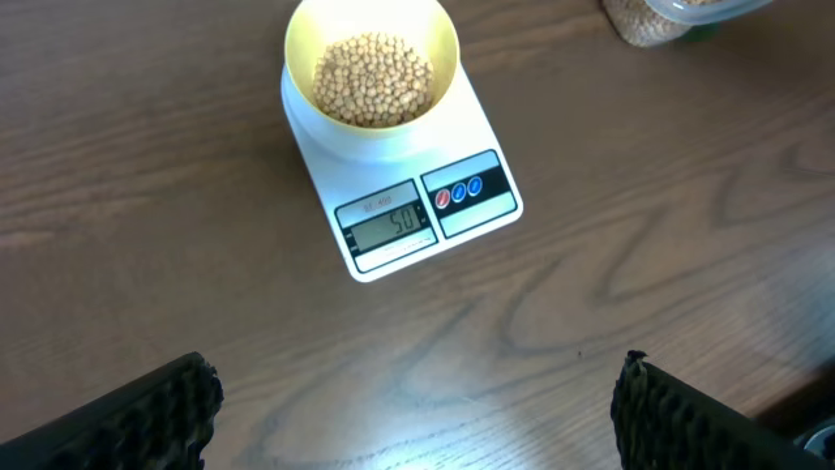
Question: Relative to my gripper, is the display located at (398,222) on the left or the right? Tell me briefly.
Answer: Left for the display located at (398,222).

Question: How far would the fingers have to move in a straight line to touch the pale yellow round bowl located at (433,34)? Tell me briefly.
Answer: About 28 centimetres.

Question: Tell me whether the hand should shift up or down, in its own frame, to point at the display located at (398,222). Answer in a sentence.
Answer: For pointing at the display located at (398,222), the required vertical shift in gripper coordinates is down.

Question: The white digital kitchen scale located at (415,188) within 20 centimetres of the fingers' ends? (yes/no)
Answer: No

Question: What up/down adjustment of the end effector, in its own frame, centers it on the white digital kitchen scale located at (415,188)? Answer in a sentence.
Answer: The gripper's vertical error to the white digital kitchen scale located at (415,188), expressed in its own frame, is 4 centimetres down.

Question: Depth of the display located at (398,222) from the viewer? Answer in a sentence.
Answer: The display located at (398,222) sits about 33 centimetres away.

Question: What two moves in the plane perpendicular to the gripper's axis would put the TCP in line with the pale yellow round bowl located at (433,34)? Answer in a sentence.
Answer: The sideways and vertical offset from the gripper's axis to the pale yellow round bowl located at (433,34) is 1 centimetre right and 7 centimetres up.

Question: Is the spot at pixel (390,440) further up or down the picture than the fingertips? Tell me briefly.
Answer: The spot at pixel (390,440) is further down in the picture.

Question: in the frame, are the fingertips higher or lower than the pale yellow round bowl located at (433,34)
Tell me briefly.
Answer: In the frame, the fingertips appear lower than the pale yellow round bowl located at (433,34).

